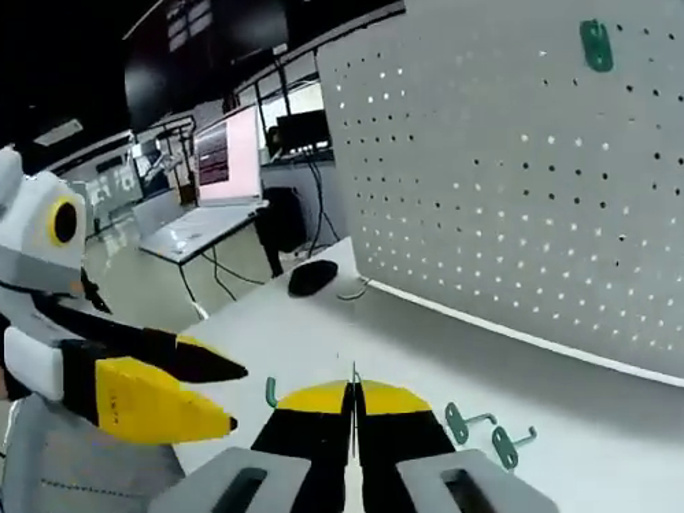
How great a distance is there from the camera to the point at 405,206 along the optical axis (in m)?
0.351

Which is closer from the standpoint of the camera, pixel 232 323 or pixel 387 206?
pixel 387 206

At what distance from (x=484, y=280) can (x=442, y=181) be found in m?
0.123

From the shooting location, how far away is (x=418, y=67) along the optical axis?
24.6 cm

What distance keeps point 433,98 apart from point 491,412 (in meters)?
0.318

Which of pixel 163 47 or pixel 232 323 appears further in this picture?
pixel 163 47

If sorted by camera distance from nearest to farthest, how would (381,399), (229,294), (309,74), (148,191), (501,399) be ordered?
(381,399) < (501,399) < (229,294) < (148,191) < (309,74)

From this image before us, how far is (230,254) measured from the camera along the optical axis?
114.03 inches

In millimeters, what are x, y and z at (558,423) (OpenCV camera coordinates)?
(201, 161, 182)

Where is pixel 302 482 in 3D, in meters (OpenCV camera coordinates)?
(-0.009, 0.049, 0.048)

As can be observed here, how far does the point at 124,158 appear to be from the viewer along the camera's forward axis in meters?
4.279

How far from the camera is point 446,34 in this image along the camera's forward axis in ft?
0.669

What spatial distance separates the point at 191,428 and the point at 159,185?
484.6 cm

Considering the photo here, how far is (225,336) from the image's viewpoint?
423 millimetres

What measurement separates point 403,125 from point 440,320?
0.819 ft

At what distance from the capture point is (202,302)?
207.1 centimetres

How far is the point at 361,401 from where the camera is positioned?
92mm

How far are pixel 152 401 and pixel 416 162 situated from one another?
0.318m

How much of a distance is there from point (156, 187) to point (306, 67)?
3172 millimetres

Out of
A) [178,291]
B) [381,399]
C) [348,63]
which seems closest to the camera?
[381,399]

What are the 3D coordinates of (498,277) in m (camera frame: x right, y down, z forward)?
(0.174, 0.025, 0.290)

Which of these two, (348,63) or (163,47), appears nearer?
(348,63)

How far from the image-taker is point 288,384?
318 millimetres
